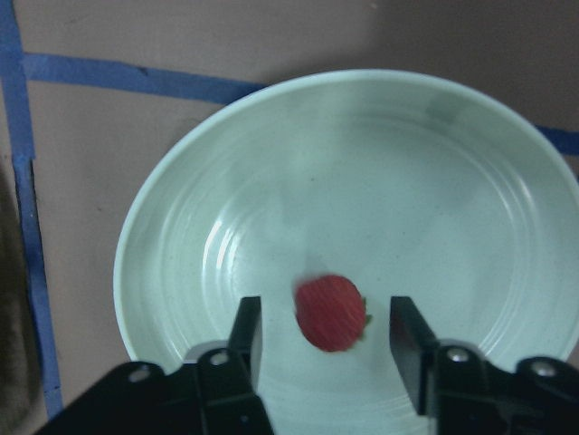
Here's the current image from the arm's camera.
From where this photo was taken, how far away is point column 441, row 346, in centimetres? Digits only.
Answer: 11
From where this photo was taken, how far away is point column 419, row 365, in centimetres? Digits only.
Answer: 12
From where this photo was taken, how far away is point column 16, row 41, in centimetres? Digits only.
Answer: 16
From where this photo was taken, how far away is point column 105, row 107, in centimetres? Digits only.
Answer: 17
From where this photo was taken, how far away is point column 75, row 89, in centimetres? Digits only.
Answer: 16
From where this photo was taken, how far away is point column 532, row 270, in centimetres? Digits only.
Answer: 18
